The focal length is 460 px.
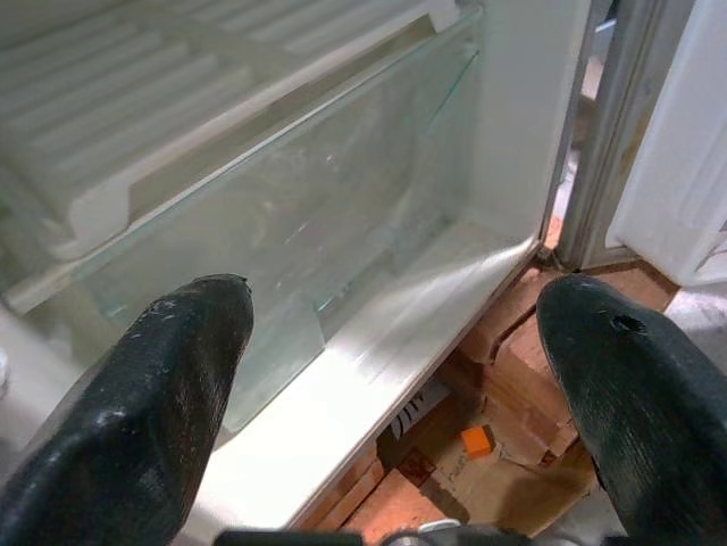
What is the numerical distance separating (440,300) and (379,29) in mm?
262

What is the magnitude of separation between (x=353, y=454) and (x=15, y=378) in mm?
283

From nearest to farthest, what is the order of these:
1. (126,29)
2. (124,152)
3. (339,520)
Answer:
(124,152), (126,29), (339,520)

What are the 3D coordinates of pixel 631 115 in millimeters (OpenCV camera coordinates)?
(209, -124, 371)

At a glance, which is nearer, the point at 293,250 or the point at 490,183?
the point at 293,250

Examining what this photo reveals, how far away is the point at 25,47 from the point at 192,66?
14.8cm

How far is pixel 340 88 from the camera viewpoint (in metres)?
0.295

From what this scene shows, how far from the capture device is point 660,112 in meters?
0.358

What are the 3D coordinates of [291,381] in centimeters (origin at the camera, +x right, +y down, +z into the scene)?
(-7.4, 10.3, 42.1)

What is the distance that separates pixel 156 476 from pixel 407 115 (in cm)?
35.6

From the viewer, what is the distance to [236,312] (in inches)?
3.64

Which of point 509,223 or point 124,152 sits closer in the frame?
point 124,152

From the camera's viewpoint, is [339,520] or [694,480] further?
[339,520]

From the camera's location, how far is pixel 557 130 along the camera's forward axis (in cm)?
41.6

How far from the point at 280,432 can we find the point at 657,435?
366 mm

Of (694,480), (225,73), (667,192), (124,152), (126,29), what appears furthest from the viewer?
(667,192)

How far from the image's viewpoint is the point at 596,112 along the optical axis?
0.388 metres

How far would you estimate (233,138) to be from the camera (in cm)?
25.4

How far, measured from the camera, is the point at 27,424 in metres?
0.151

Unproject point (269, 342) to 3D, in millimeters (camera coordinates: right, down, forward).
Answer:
(-84, 61, 381)

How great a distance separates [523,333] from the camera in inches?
19.79

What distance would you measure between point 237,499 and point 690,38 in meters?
0.470

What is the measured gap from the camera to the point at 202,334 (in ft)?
0.245
